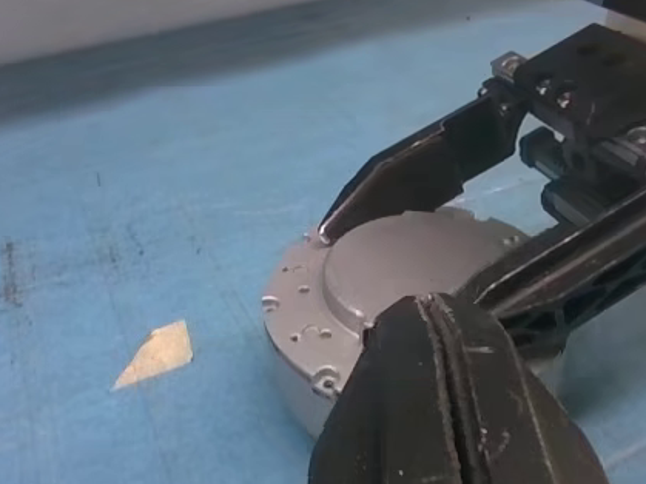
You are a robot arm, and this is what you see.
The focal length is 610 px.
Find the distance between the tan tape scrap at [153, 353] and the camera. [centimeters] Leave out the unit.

22.5

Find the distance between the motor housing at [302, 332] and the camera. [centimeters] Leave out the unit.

16.8

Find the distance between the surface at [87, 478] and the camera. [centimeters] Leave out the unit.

18.1

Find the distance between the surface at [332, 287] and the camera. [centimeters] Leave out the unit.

17.1

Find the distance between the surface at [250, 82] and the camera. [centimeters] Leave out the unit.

46.7

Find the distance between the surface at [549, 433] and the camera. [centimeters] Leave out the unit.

6.5

